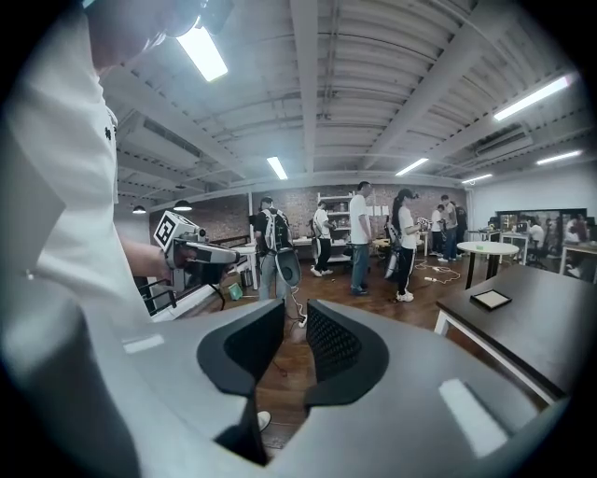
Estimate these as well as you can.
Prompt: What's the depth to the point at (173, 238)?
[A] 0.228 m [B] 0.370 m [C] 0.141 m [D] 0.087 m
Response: [A]

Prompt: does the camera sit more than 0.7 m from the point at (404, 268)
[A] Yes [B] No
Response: [A]

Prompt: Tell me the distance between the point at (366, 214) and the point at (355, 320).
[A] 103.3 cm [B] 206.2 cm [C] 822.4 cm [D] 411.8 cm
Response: [B]

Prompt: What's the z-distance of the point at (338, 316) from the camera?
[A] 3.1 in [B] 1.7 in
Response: [A]

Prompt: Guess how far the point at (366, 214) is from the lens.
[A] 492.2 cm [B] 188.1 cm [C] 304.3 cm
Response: [B]

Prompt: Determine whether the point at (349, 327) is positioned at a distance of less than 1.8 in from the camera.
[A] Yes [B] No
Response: [B]

